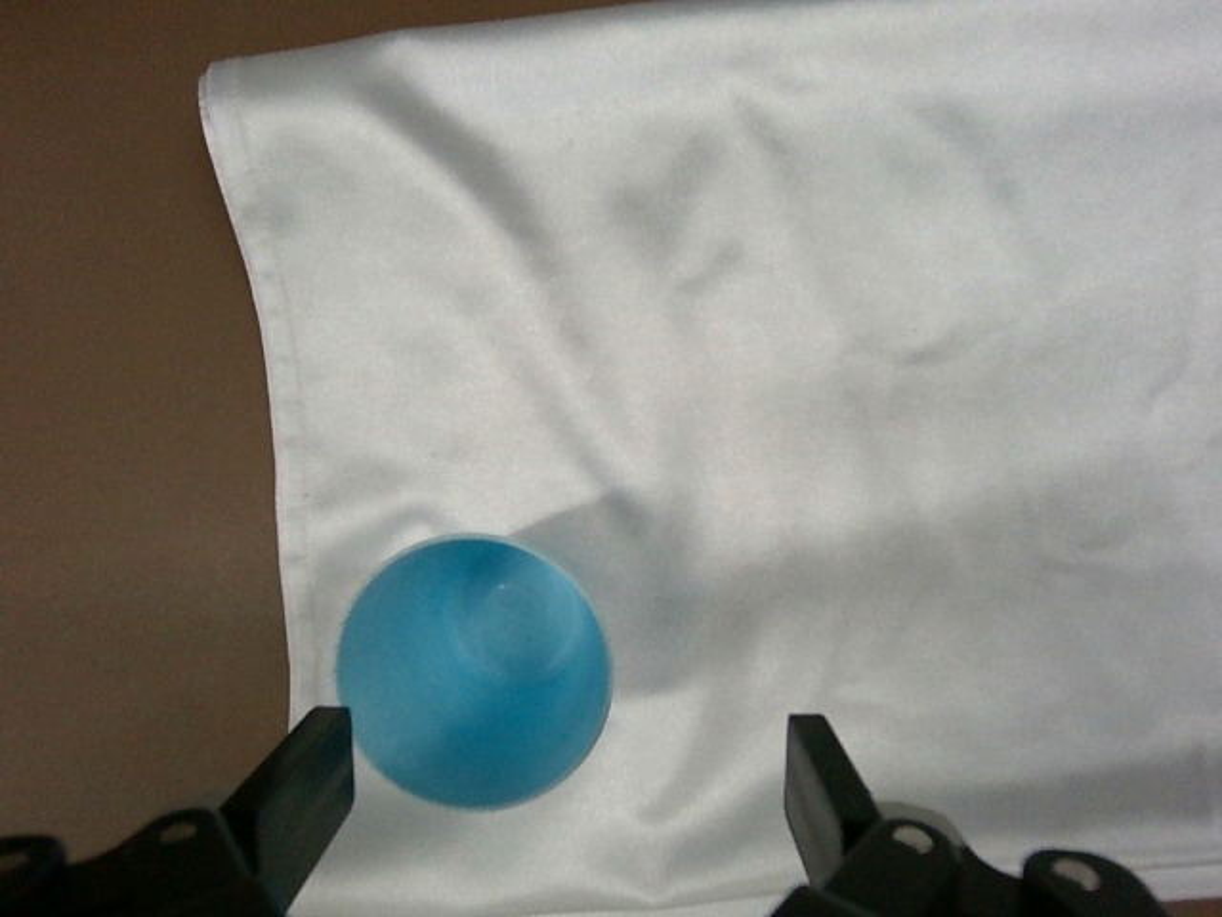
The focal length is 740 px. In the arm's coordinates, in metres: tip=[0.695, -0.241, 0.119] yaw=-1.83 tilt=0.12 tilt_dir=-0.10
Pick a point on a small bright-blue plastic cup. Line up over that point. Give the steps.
Small bright-blue plastic cup: at (472, 667)
Where the gripper would land: (595, 645)
Gap right in the picture: about -0.046 m
Gap up in the picture: about -0.008 m
Picture right, in the arm's axes = (cos(yaw), sin(yaw)) = (cos(-1.83), sin(-1.83)) = (-0.256, -0.967)
Picture up, in the arm's axes = (-sin(yaw), cos(yaw)) = (0.967, -0.256)
Move = gap right * picture right + gap up * picture up = -0.046 * (-0.256, -0.967) + (-0.008) * (0.967, -0.256) = (0.004, 0.047) m
Target = tip + move = (0.695, -0.241) + (0.004, 0.047) = (0.699, -0.194) m
Length of the move = sqrt(0.004^2 + 0.047^2) = 0.047 m
Lined up already (within 0.02 m)? 0.047 >= 0.02, so no
